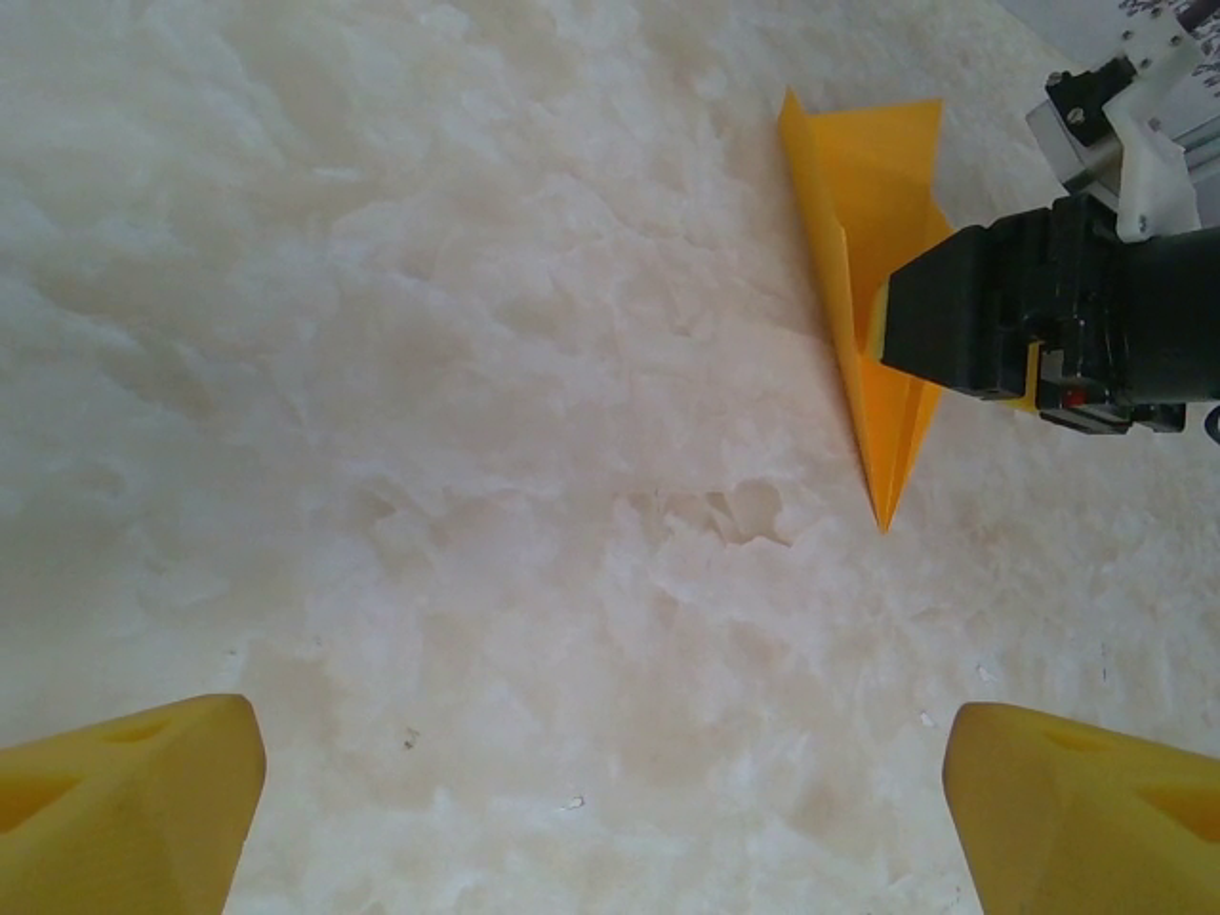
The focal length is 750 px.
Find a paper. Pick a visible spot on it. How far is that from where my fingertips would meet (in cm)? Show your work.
Where the fingertips would meet: pixel (603, 737), depth ≈ 9.4 cm
Paper: pixel (862, 162), depth ≈ 34.6 cm
Ahead = object depth - fingertip depth = 34.6 - 9.4 = 25.2 cm
Right of the fingertips ≈ 12.2 cm
Down from the fingertips ≈ -17.4 cm
Straight-line distance = √(ahead² + right² + down²) = √(25.2² + 12.2² + (-17.4)²) = 33.0 cm
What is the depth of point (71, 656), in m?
0.17
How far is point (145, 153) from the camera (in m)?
0.21
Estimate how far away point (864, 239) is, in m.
0.34
